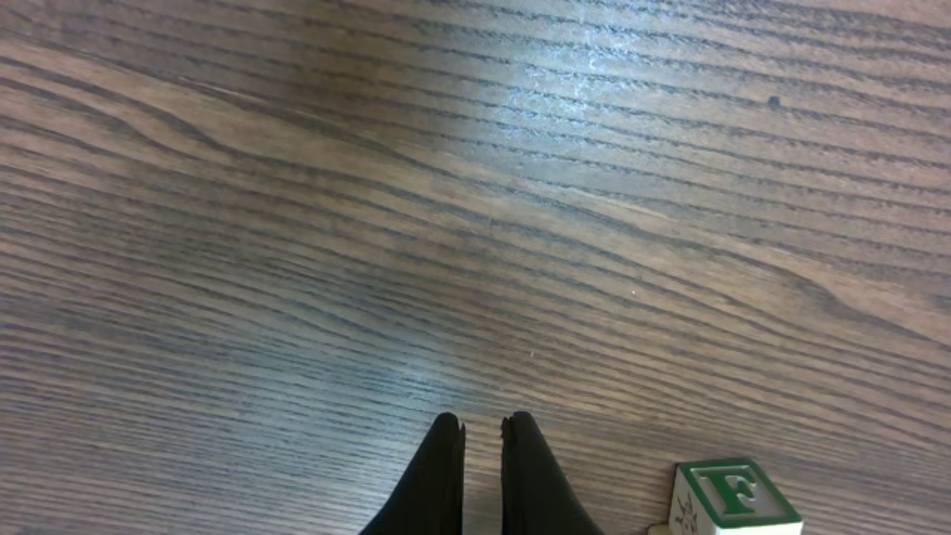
<question>Where is the whitish violin-marked block vertically relative to where my hand is pointing, in the wrist camera image in cm? Leave out the unit. Positive means down.</question>
<answer>+7.1</answer>
<question>Tell me the sideways offset of the whitish violin-marked block relative to the end effector. In cm, please. Leave out the unit. Use signs: + is right.</question>
<answer>+8.6</answer>
<question>Going 2 centimeters along the direction the fingers point: short of the whitish violin-marked block still? Write 1 for yes and 0 for no.</question>
<answer>1</answer>
